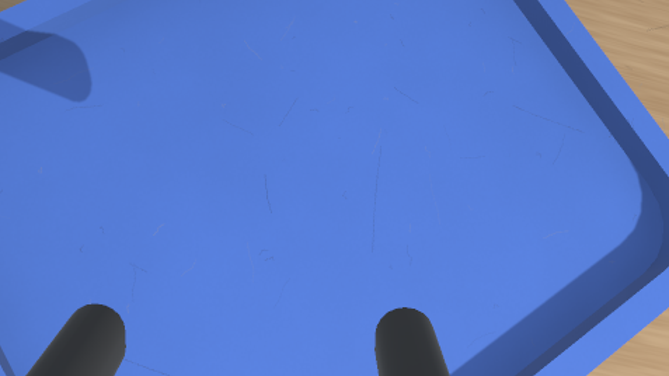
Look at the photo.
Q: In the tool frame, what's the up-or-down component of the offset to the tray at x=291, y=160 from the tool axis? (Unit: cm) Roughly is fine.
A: up: 1
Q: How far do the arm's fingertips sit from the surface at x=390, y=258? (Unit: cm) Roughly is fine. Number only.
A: 8
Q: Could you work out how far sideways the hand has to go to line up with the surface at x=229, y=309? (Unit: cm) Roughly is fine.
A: left: 1
